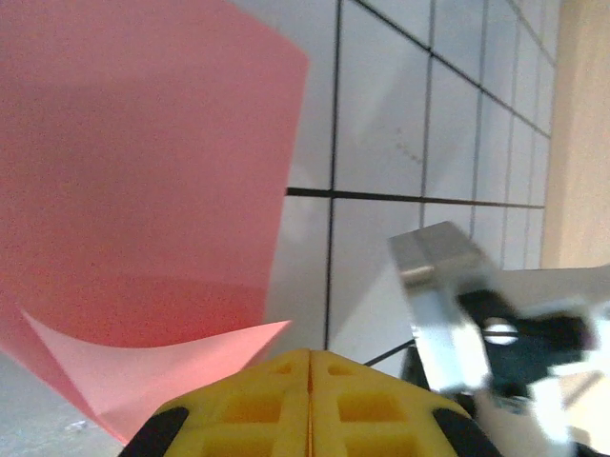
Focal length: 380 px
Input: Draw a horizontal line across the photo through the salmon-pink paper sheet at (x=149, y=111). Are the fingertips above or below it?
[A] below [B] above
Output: [A]
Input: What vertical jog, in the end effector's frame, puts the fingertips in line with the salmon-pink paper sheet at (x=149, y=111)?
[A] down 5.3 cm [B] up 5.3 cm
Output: [B]
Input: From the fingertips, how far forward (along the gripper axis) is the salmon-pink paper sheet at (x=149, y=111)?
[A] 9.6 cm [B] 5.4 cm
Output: [B]
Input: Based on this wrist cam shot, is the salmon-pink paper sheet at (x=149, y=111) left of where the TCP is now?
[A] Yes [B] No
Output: [A]
